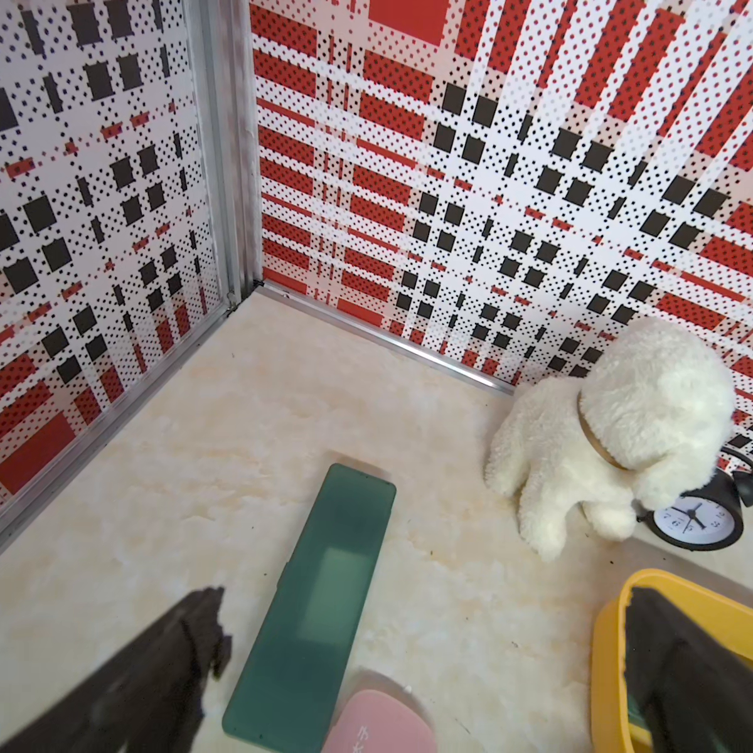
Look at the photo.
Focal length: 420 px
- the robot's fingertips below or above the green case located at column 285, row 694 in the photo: above
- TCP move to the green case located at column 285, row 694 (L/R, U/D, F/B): left by 3.6 inches, down by 9.0 inches, forward by 4.1 inches
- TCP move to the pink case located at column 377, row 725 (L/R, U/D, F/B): left by 1.2 inches, down by 10.1 inches, forward by 3.9 inches
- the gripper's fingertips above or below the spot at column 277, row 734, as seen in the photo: above
